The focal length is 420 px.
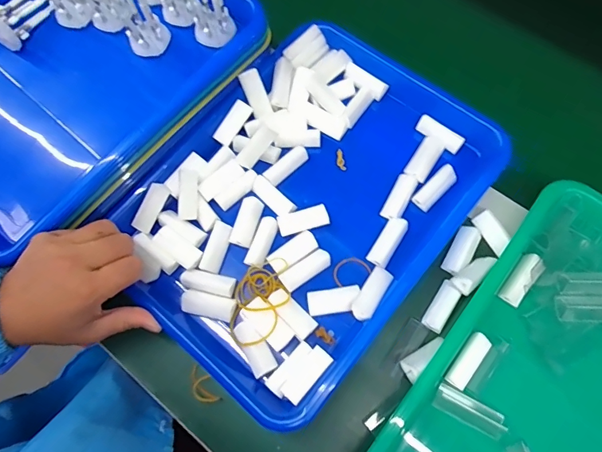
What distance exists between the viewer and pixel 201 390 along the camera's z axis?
0.342m

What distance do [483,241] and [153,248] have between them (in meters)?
0.299

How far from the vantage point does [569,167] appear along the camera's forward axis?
574 millimetres

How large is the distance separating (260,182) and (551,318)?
276 mm

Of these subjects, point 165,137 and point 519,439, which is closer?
point 519,439

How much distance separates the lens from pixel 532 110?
0.583 m

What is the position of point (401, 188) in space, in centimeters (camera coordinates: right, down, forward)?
(9.5, -3.5, 39.5)

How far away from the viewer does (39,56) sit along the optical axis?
0.431 metres

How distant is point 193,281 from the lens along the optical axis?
37.0 centimetres

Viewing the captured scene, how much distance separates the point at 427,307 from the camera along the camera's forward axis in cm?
36.7

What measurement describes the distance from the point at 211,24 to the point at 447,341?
35.4 cm

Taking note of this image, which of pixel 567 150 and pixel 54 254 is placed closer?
pixel 54 254

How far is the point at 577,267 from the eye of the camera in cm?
34.8

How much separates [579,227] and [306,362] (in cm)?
26.0

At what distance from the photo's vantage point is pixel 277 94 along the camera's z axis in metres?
0.419

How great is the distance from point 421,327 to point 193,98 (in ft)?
0.940

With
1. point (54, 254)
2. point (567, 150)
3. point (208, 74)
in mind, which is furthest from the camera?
point (567, 150)

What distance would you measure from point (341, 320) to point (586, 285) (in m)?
0.203

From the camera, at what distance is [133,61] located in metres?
0.417

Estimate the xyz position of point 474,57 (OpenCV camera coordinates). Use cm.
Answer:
(23.9, -23.2, 57.8)

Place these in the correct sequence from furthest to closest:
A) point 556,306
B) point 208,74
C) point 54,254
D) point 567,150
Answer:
point 567,150 → point 208,74 → point 556,306 → point 54,254

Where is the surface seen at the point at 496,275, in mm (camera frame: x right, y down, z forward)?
(165, 42, 353)

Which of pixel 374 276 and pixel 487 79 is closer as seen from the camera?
pixel 374 276
